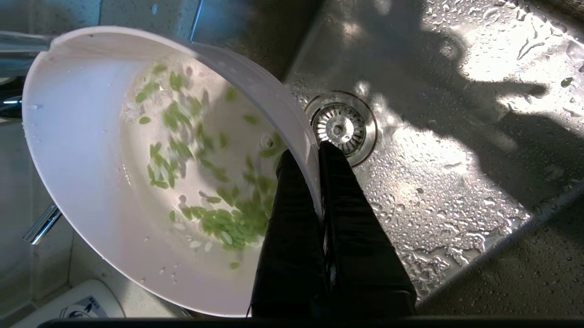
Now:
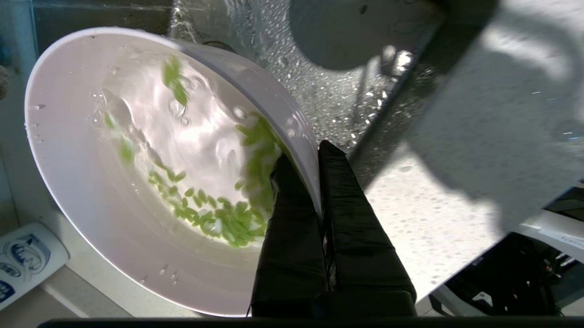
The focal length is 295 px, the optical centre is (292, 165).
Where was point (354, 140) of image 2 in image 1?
[507, 226]
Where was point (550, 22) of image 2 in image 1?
out of view
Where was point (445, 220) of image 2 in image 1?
out of view
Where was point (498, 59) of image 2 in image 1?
out of view
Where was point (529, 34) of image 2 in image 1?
out of view
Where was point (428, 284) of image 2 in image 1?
out of view
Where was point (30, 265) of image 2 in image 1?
out of view
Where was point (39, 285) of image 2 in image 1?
out of view
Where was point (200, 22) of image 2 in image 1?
[330, 67]
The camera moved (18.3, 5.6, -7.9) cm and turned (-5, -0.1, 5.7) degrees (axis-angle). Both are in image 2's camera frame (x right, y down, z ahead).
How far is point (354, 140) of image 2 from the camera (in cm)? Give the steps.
Same point in image 1: (507, 226)
Lens distortion: small
With the camera's turn undone = (507, 226) rotated by (5, 0.1, -5.7) degrees = (509, 178)
Shift in x = 509 − 354 = 155 px
Pixels from centre = 509 − 292 = 217 px
Depth = (focal length × move right − pixels from centre × move ahead) / shift = (295 × 18.3 − 217 × (-7.9)) / 155 = (5398.5 − (-1714.3)) / 155 = 7112.8 / 155 = 45.9 cm
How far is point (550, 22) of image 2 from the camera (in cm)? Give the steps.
Same point in image 1: out of view, so can't triangulate
Depth ≈ 14.8 cm
